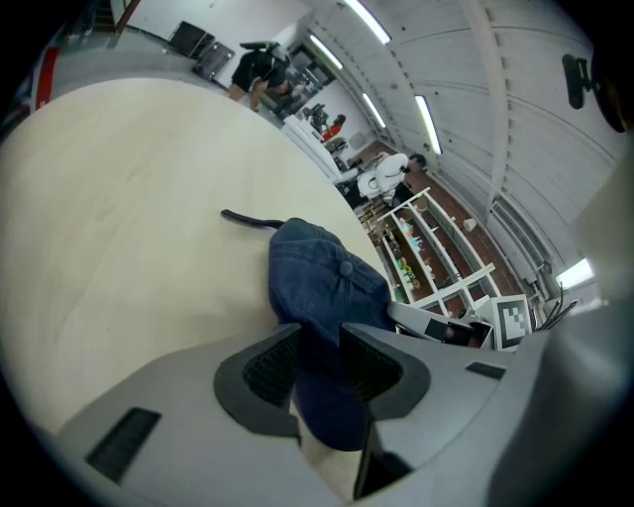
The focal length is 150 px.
Q: The surface at column 417, row 126 is how far from the camera?
A: around 9 ft
Q: From this vantage point, how far off is the surface at column 322, row 167?
A: around 3 ft
Q: Guess how far the surface at column 311, row 114 is from the lens.
A: around 9 ft
Q: Find the distance between the surface at column 322, row 167 and the surface at column 441, row 198.
A: around 12 ft
Q: Which object lies further away from the lens, the surface at column 382, row 158 or the surface at column 441, row 198?
A: the surface at column 441, row 198
Q: What distance is the surface at column 381, row 192 from the camera at?
A: around 5 ft
